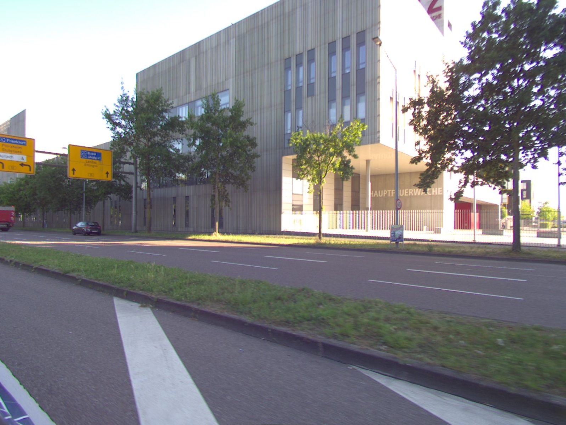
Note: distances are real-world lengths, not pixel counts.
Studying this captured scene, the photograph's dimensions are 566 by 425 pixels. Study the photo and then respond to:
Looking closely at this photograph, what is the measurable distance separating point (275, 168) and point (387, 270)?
75.5ft

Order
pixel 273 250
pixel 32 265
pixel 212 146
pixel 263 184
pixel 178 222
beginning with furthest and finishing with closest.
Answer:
pixel 178 222
pixel 263 184
pixel 212 146
pixel 273 250
pixel 32 265

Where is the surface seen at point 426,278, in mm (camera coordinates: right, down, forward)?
(3774, 1694, 9455)

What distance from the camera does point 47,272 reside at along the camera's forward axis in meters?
8.74

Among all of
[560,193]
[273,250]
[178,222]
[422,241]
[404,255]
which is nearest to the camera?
[404,255]

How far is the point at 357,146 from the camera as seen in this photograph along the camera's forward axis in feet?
72.0

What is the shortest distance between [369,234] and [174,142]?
21.6 m

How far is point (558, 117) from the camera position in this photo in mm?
17006

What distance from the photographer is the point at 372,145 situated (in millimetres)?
27298

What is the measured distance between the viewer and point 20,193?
59.0 meters

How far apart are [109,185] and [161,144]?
785 cm

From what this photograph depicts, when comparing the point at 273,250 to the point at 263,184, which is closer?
the point at 273,250

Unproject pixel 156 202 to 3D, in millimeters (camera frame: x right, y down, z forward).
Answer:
(-16533, -1342, 45733)

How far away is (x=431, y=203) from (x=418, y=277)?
35.3 metres

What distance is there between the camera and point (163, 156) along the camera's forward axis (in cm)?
3074

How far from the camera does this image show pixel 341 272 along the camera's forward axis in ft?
34.5

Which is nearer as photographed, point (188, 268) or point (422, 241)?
point (188, 268)

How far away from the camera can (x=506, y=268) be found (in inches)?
476

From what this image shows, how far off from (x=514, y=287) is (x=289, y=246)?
14.3 meters

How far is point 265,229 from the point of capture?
33.8 m

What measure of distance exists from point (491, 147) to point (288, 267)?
11.2 metres

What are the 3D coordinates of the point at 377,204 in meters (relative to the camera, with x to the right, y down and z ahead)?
(12.23, -0.96, 45.98)

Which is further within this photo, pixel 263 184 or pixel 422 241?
pixel 263 184
